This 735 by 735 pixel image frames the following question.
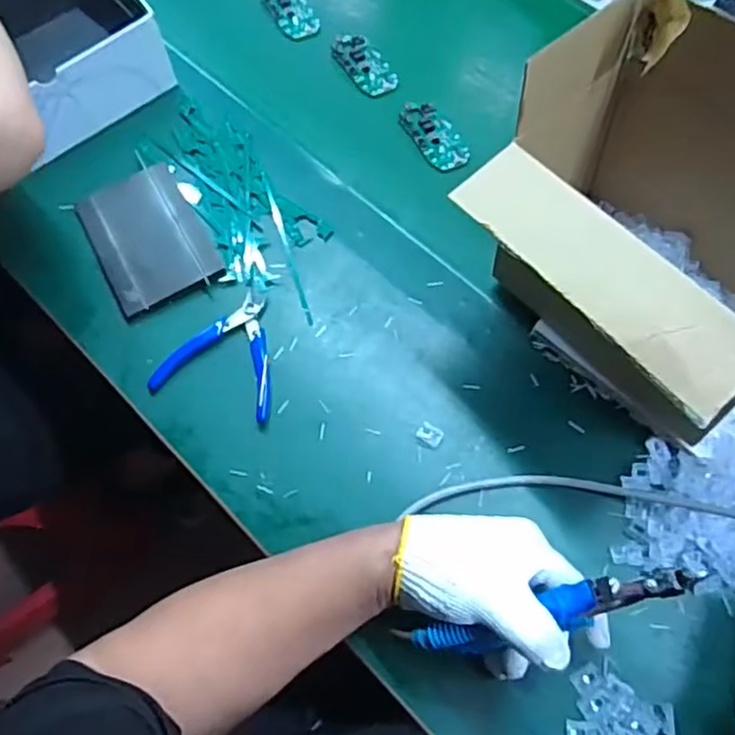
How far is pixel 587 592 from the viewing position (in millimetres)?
419

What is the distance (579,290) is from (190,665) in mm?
344

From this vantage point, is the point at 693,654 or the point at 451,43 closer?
the point at 693,654

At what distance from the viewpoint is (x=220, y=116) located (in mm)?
725

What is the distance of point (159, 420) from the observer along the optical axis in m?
0.584

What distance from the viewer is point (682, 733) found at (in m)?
0.479

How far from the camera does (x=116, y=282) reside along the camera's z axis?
24.73 inches

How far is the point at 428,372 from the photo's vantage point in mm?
597

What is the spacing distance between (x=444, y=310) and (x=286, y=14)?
43.7 centimetres

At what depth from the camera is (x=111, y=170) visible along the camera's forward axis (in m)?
0.684

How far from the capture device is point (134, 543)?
108.9 cm

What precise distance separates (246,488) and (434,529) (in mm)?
180

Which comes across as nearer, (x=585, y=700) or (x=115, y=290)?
(x=585, y=700)

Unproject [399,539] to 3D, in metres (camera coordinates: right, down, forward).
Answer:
(0.021, 0.114, 0.452)

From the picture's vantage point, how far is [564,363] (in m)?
0.599

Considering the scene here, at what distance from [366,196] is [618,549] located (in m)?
0.404

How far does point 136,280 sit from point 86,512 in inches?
22.09

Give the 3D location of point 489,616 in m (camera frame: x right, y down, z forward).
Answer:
(0.075, 0.152, 0.416)

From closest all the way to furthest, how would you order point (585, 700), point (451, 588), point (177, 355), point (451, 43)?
1. point (451, 588)
2. point (585, 700)
3. point (177, 355)
4. point (451, 43)

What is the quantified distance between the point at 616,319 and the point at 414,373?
8.33 inches

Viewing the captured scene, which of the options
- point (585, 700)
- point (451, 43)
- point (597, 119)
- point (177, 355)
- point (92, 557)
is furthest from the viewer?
point (92, 557)

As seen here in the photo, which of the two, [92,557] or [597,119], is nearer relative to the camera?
[597,119]

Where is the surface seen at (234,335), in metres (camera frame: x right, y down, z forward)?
(-0.120, -0.029, 0.614)
